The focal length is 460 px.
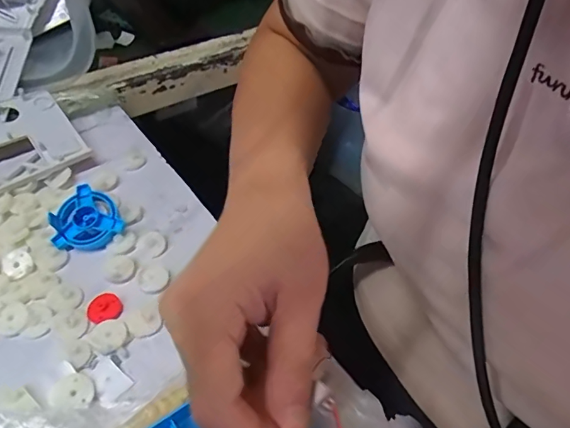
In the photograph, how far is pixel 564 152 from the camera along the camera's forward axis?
0.195 m

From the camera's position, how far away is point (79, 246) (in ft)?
1.205

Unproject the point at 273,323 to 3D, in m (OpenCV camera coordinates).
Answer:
(-0.005, 0.048, 0.202)

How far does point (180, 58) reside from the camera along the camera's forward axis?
1.857 feet

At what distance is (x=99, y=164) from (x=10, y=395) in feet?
0.750

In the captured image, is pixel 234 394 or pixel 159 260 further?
pixel 159 260

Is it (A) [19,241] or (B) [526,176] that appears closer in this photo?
(B) [526,176]

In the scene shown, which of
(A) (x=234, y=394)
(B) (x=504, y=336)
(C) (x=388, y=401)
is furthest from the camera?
(C) (x=388, y=401)

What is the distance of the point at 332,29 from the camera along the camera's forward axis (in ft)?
1.082

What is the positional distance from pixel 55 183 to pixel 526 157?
1.248ft

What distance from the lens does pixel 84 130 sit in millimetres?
480

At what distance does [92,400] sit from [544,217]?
26.9 cm

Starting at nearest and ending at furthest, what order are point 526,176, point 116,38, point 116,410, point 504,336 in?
point 526,176 → point 504,336 → point 116,410 → point 116,38

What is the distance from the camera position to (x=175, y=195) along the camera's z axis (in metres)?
0.415

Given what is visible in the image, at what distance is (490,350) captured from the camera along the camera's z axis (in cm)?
23.8

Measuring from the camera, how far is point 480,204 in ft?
0.705

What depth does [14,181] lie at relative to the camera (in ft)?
1.341

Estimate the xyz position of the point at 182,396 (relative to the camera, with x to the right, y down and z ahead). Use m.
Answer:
(-0.055, 0.098, 0.248)

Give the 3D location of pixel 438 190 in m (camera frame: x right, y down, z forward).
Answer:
(0.078, -0.012, 0.232)

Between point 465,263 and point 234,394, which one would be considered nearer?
point 234,394

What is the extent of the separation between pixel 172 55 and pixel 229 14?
22.8cm

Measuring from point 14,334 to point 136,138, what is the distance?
0.222 meters

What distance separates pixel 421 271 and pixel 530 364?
0.227ft
